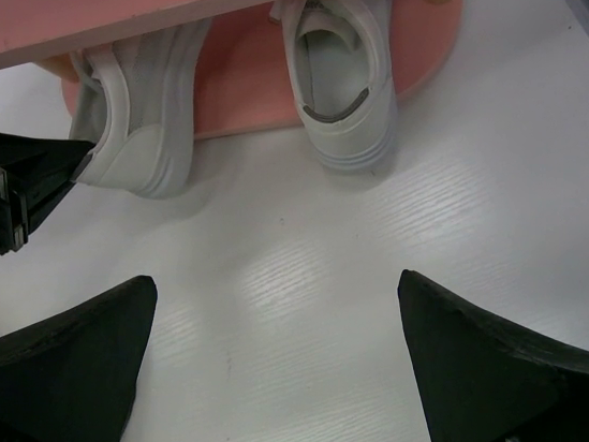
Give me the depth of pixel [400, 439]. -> 33.1 centimeters
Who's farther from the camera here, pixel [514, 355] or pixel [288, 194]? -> pixel [288, 194]
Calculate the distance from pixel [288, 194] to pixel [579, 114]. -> 23.8 centimeters
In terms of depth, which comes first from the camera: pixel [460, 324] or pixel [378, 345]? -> pixel [460, 324]
